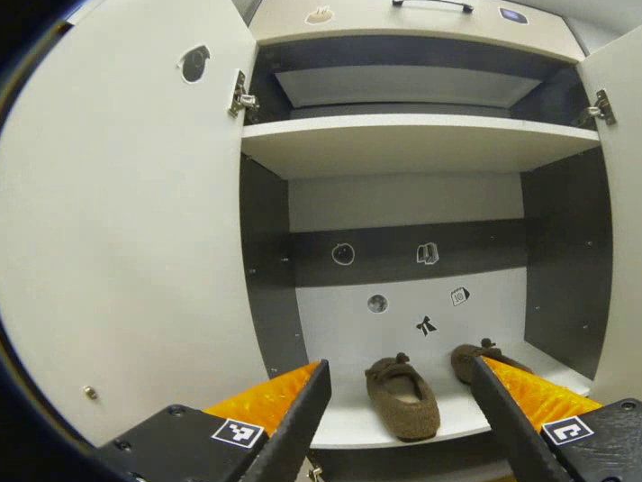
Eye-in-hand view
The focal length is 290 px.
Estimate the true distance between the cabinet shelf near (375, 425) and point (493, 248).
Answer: About 44.1 cm.
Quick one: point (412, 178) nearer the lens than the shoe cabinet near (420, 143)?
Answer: No.
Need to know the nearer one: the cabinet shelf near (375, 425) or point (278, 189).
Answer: The cabinet shelf near (375, 425).
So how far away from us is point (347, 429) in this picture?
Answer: About 34.2 cm.
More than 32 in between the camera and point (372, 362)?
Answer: No.
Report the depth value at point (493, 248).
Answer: About 50.2 cm.
